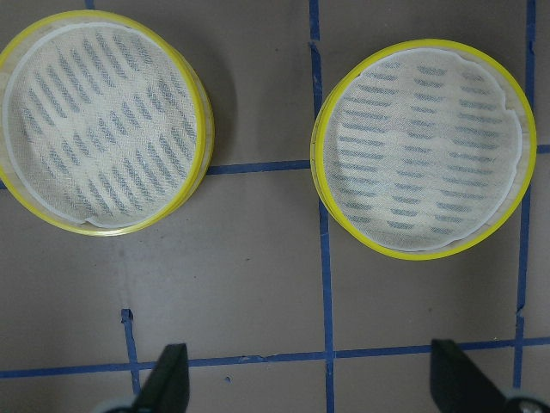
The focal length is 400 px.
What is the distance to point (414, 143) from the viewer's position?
43.2 cm

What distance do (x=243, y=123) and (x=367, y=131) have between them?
0.452 ft

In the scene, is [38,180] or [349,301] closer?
[38,180]

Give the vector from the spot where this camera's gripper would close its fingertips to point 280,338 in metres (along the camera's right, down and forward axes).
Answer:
(-0.007, 0.106, 0.336)

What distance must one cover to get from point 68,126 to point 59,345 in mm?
273

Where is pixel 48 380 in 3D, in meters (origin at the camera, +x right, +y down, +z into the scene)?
(-0.290, 0.221, 0.504)

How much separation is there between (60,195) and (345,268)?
0.331 meters

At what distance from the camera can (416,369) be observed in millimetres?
504

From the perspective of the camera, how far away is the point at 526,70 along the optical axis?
0.445 m

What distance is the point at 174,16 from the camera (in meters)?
0.434

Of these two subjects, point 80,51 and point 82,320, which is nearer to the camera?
point 80,51

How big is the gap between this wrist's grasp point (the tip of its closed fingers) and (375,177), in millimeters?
307

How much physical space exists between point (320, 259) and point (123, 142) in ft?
0.851

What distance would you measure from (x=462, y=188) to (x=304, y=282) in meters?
0.209

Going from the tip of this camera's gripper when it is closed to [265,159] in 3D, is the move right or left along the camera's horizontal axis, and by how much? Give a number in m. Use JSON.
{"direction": "left", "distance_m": 0.025}

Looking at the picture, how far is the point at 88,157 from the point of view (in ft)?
1.416

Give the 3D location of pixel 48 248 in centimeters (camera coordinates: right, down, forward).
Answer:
(-27.3, 5.0, 47.6)

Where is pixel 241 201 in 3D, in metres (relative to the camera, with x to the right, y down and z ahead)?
(-0.042, -0.006, 0.468)

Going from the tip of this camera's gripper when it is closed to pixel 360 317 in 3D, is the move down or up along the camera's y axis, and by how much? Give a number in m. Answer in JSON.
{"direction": "down", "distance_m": 0.079}

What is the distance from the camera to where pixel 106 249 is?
0.477 m

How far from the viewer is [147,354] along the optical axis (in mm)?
499

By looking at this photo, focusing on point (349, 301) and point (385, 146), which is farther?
point (349, 301)

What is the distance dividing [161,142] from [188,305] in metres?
0.199

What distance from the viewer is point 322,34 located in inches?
17.26

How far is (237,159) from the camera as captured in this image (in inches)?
18.12
